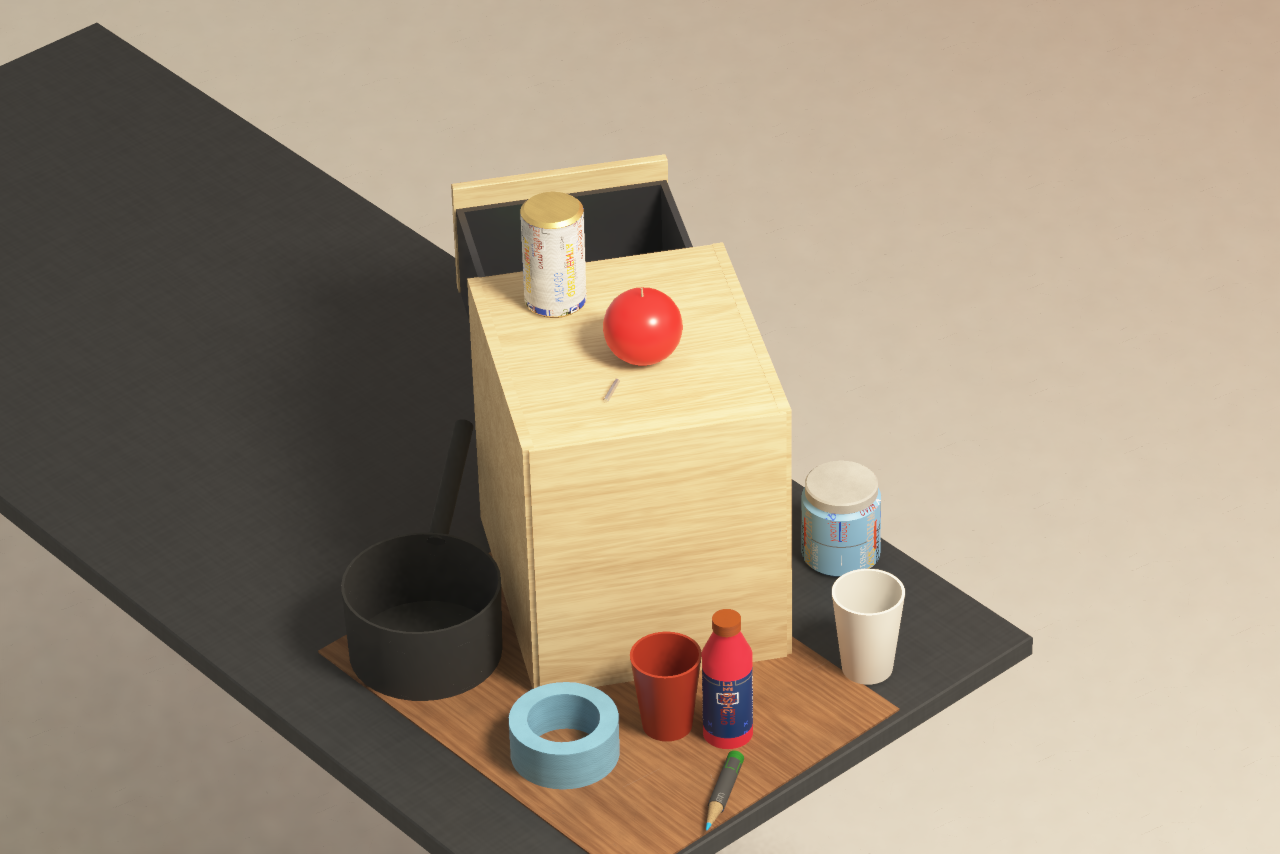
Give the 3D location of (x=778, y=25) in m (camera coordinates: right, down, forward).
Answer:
(0.228, -0.661, 7.165)

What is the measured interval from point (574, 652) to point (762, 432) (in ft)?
1.073

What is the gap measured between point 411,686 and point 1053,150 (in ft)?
8.288

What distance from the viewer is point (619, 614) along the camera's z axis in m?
4.571

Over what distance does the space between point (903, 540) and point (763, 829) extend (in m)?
0.626

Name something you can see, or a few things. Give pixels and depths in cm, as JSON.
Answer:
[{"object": "bottle", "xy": [727, 683], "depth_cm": 448.5}, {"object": "can", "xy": [553, 254], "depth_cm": 454.6}]

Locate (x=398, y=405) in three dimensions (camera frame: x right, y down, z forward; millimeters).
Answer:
(-279, -25, 5031)

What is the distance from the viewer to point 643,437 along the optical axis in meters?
4.437

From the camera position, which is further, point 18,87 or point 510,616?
point 18,87

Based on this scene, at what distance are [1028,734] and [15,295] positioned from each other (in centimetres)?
148.2

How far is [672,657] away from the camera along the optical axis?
14.945ft

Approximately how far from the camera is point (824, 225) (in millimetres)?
6702

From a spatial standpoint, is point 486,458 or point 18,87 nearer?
point 486,458

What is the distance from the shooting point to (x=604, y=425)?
4449 millimetres

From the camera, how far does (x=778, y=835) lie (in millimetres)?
5606

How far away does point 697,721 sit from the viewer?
4576 millimetres

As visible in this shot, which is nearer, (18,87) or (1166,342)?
(18,87)

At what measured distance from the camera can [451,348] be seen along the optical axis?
5.118 metres
